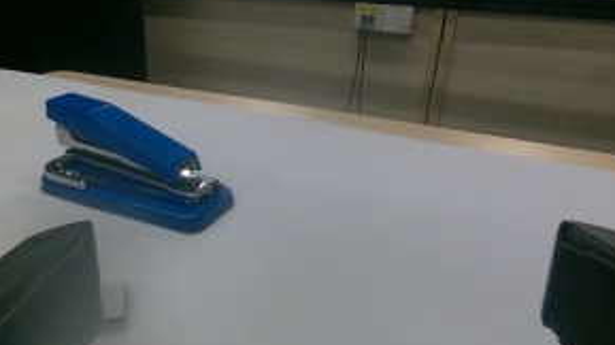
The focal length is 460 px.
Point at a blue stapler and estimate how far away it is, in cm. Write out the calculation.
Location: (126, 171)
Endpoints: (122, 213), (147, 127)
Size in the image = sqrt((147 - 122)^2 + (213 - 127)^2) = 90 px
True size: about 5.6 cm
Depth = focal length * true size / size in the image = 460 * 5.6 / 90 = 28.6 cm
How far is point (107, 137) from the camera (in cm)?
29.0
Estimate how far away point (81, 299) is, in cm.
8.0
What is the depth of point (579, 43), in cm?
125.5
